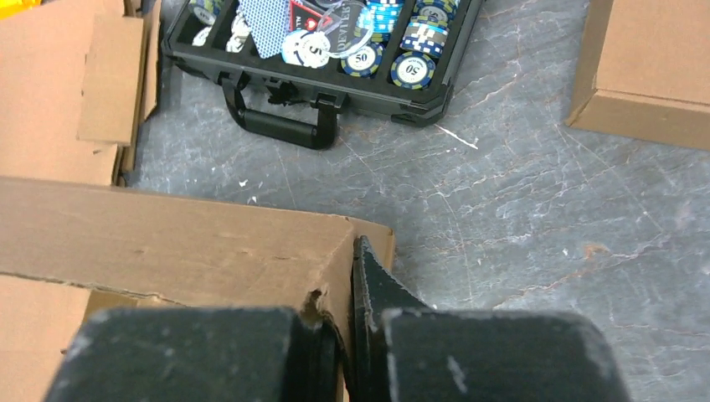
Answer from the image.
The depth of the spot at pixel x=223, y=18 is 40.9 centimetres.
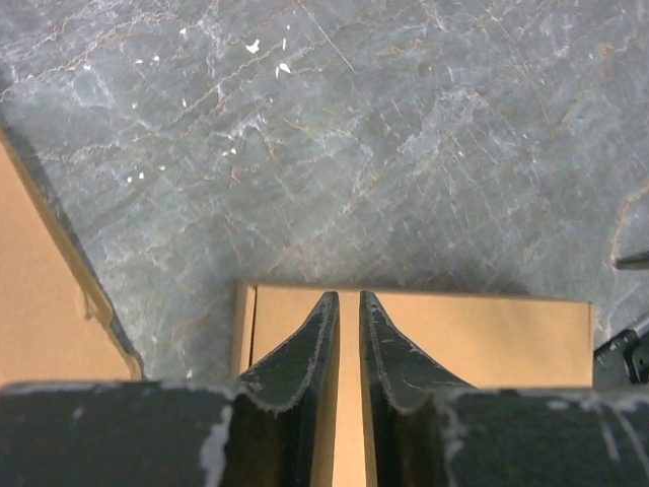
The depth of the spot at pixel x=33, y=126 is 26.9 centimetres.
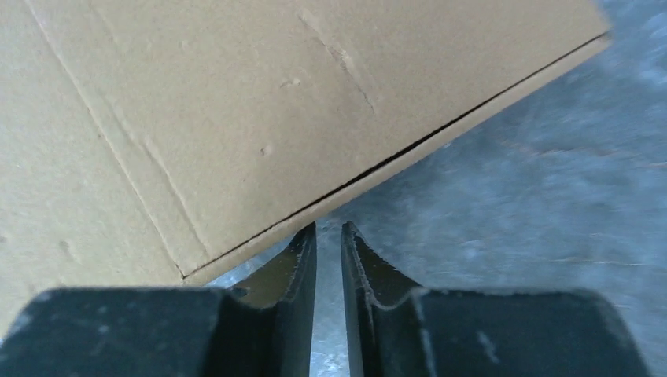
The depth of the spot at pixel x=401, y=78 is 13.3 centimetres.
